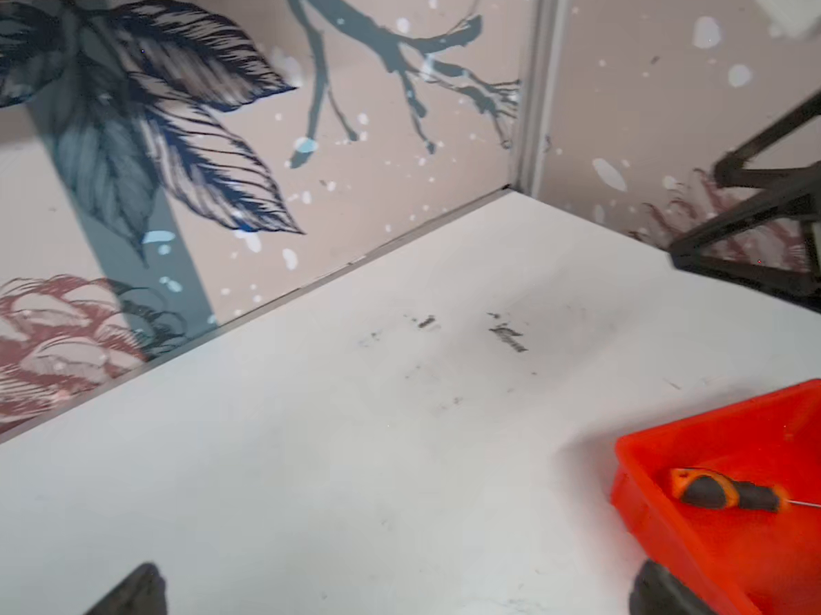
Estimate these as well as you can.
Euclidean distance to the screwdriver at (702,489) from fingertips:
330 mm.
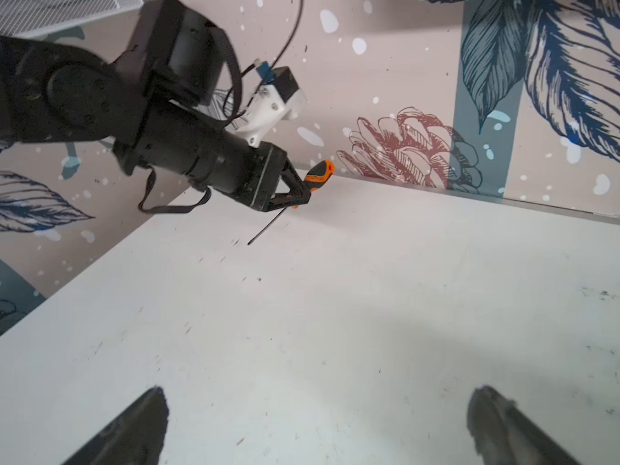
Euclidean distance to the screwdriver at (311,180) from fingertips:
329 mm.
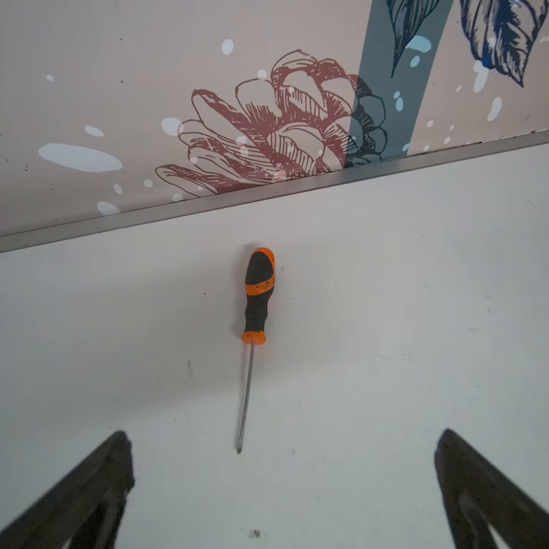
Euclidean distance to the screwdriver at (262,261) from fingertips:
185 mm.
